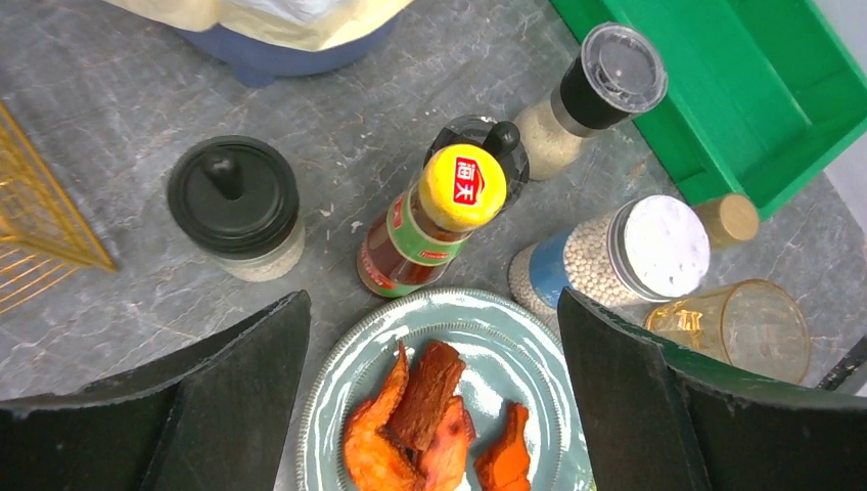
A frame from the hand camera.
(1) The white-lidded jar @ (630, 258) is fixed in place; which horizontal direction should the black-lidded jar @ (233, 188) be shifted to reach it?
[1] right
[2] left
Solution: [1] right
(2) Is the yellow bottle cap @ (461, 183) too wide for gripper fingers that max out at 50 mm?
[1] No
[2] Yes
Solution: [1] No
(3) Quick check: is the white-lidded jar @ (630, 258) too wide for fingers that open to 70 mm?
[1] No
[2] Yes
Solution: [1] No
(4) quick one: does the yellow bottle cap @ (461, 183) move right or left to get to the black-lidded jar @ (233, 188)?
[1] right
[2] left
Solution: [2] left
